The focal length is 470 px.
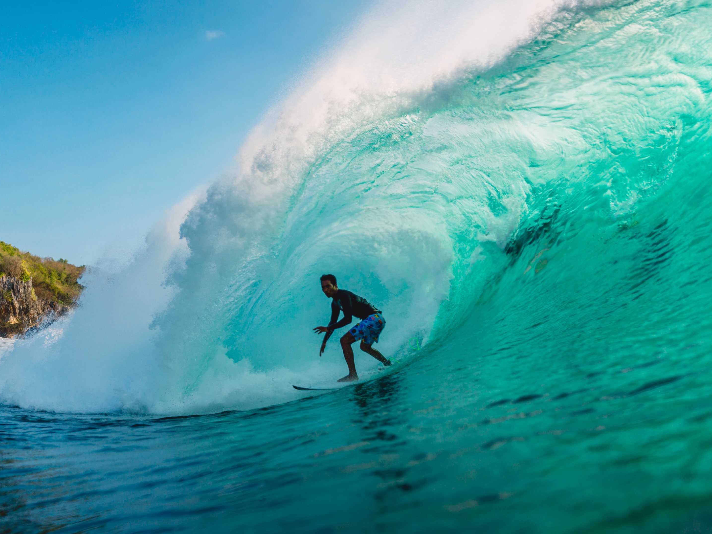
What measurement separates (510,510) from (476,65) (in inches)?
300

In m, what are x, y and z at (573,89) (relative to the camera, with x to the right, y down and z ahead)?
(3.51, -2.89, 8.02)

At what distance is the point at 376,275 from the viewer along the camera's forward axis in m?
8.42

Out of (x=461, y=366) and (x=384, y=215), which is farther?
(x=384, y=215)

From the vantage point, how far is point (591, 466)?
1.78 metres

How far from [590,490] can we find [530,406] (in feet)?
4.10

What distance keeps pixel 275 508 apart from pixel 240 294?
558 centimetres

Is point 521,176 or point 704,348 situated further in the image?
point 521,176

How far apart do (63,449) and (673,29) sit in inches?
386

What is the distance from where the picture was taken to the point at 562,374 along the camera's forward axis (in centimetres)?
339

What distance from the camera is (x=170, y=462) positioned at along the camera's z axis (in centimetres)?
323

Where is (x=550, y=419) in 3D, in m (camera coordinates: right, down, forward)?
(0.97, 0.77, 2.47)

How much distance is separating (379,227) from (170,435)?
532 centimetres

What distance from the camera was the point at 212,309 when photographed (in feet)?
22.9

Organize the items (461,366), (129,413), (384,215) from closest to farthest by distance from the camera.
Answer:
1. (461,366)
2. (129,413)
3. (384,215)

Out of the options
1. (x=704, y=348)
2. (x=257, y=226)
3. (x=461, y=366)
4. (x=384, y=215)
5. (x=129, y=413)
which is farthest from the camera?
(x=384, y=215)

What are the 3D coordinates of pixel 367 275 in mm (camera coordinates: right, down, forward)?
(185, 148, 8438)

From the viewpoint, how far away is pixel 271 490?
2320 mm

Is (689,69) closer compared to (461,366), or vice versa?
(461,366)

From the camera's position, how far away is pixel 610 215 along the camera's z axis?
289 inches

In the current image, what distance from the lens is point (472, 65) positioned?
7861 mm

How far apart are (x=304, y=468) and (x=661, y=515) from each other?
174cm

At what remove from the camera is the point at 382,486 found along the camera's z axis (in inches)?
80.8
